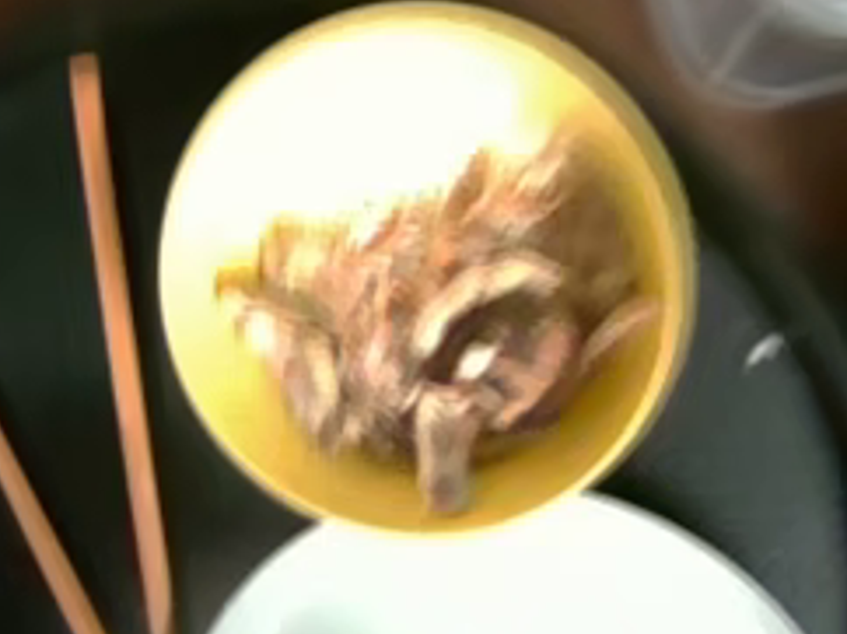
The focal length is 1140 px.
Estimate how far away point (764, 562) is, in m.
0.299
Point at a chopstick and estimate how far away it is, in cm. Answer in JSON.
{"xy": [85, 628], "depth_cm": 33.5}
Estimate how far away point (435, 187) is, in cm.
28.3
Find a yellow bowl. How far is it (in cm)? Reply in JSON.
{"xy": [414, 85], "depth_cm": 26.2}
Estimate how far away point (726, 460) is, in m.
0.297
